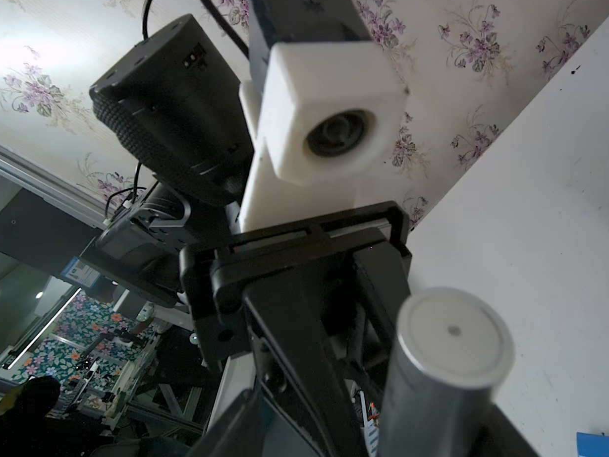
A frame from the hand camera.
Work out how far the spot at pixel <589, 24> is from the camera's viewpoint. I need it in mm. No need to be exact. 547
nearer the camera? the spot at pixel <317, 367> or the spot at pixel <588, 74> spot at pixel <317, 367>
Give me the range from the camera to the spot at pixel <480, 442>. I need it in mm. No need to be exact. 77
